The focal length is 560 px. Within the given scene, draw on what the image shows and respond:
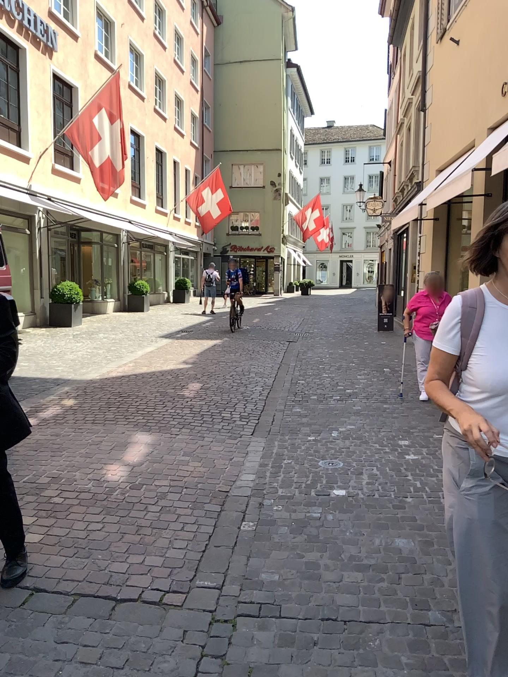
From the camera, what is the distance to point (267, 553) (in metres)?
3.08

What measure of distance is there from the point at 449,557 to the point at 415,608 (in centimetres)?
50

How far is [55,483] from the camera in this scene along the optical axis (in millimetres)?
3896

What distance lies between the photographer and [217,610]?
256cm

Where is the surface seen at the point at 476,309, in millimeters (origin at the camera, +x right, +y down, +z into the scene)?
(695, -85, 1774)

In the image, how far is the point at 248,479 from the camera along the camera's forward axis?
4180mm

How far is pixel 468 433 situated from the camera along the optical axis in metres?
1.65

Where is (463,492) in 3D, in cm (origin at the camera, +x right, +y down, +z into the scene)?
(65, 49, 177)

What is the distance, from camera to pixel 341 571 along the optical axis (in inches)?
113

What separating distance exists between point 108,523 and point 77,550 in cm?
34

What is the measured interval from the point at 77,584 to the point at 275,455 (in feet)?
7.33

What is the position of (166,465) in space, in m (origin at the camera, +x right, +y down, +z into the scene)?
(-0.69, 1.00, 4.39)

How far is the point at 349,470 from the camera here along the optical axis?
4305 millimetres

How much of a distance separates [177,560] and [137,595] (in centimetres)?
35

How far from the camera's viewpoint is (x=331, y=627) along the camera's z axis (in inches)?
96.0

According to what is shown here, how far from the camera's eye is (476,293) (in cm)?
180
